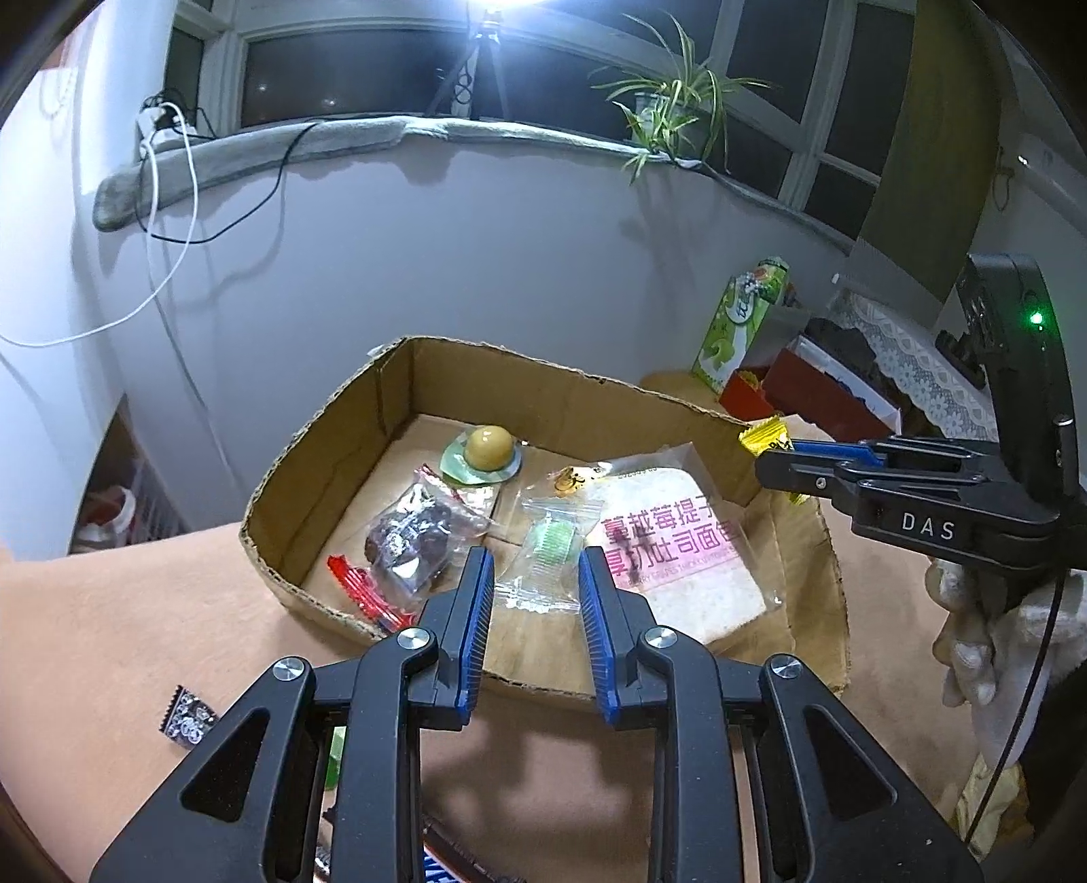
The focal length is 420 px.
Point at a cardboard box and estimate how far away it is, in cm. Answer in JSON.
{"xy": [390, 421], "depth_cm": 25.0}
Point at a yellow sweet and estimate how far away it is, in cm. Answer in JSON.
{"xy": [488, 449], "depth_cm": 23.9}
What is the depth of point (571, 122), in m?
0.482
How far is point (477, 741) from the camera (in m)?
0.146
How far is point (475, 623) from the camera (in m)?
0.087
